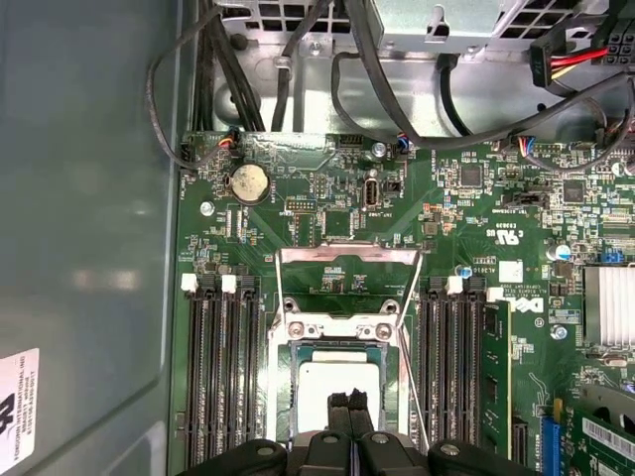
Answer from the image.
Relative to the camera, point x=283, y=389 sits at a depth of 0.210 m.
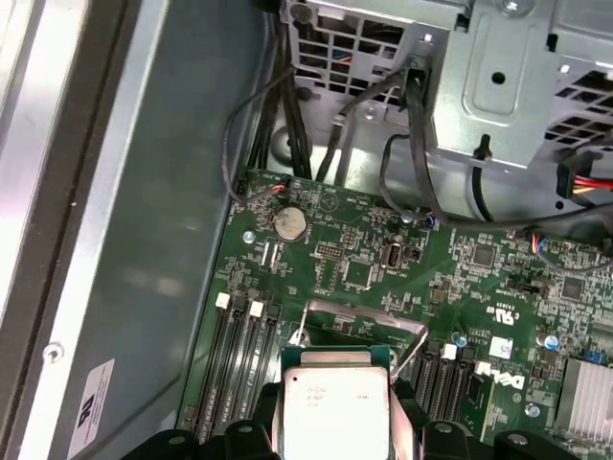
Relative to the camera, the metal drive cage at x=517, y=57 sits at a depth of 0.161 m.
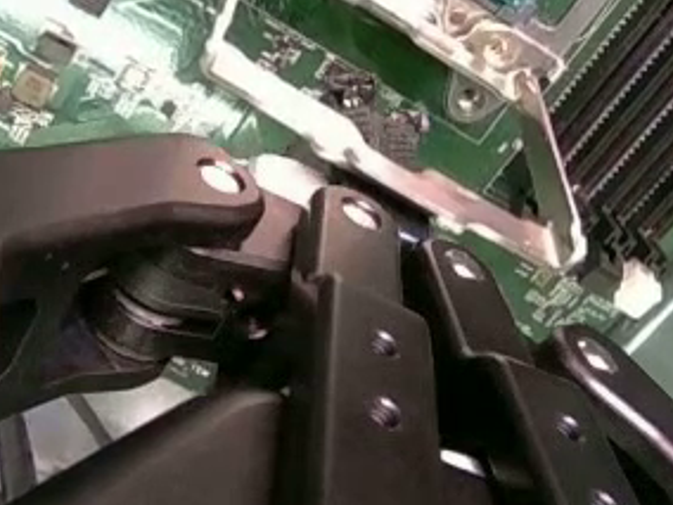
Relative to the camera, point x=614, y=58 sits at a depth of 0.188 m.
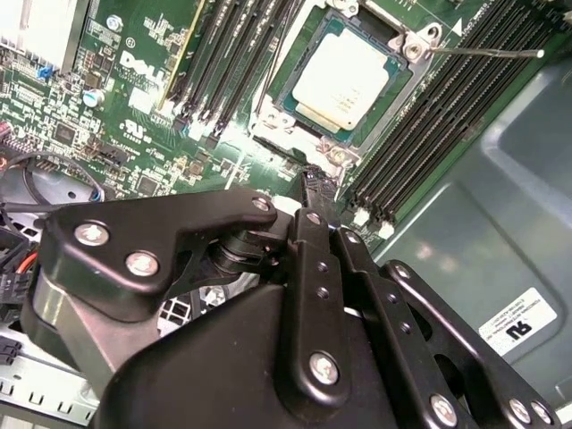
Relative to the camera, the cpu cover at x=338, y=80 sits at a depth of 0.193 m.
